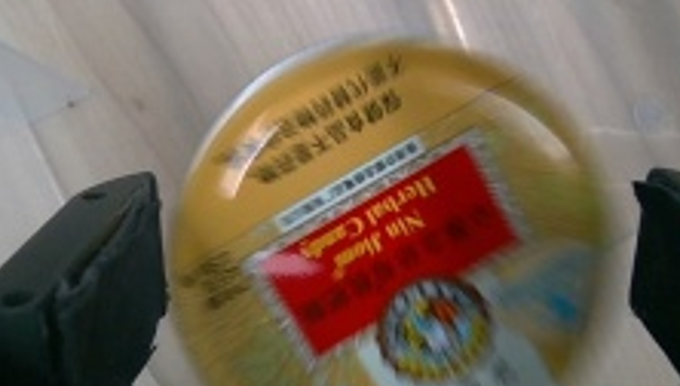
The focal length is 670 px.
Prompt: If I'm looking through this camera, how far away is the surface at 675,277 in cm? Answer in a sentence.
Response: It's about 8.7 cm away.

Prompt: Point to the round gold tin, then give the depth in cm.
Response: 390,268, 8.6 cm

Prompt: Along the viewing direction, how far away is the surface at 457,264 in cm? Answer in a sentence.
Response: The camera is 8.5 cm from the surface at 457,264.

